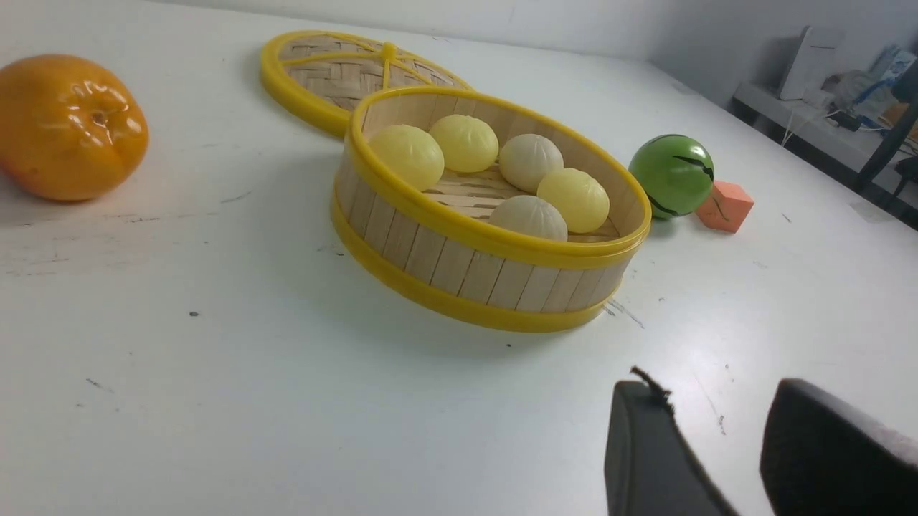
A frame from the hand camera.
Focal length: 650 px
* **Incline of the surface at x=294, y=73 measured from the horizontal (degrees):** 11
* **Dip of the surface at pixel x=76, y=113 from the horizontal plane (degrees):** 57
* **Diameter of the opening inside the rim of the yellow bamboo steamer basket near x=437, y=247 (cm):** 20.9
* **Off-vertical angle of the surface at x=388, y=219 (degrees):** 2
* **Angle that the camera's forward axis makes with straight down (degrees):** 58
